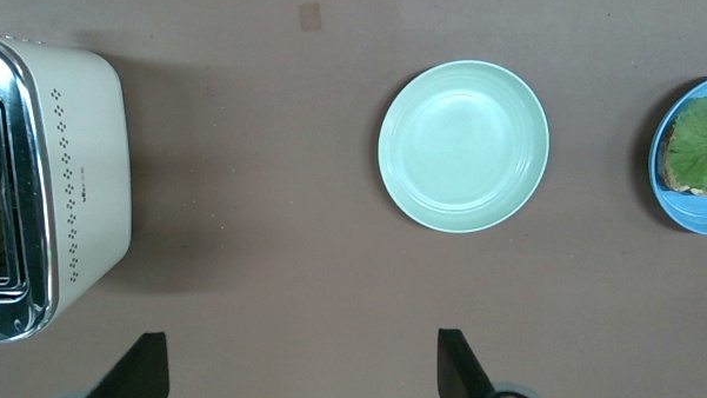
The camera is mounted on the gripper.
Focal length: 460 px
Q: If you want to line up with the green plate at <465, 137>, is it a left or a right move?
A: right
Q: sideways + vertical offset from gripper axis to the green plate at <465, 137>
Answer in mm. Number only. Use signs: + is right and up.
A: [163, 66]
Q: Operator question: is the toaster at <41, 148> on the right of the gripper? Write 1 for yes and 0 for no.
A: 0
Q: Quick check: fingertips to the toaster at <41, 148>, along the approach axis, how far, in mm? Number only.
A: 189
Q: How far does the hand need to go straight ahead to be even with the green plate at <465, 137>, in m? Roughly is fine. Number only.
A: 0.38
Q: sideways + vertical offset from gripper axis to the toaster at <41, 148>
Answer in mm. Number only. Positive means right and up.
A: [-215, 61]
